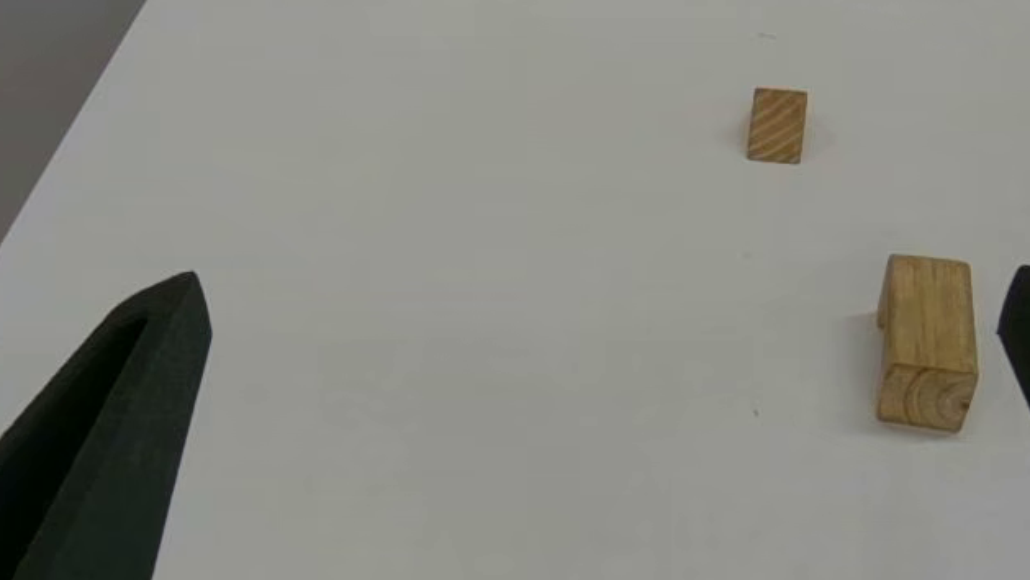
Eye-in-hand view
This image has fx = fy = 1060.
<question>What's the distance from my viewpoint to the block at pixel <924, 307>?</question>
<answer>37.7 cm.</answer>
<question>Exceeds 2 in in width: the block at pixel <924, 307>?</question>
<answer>Nope.</answer>
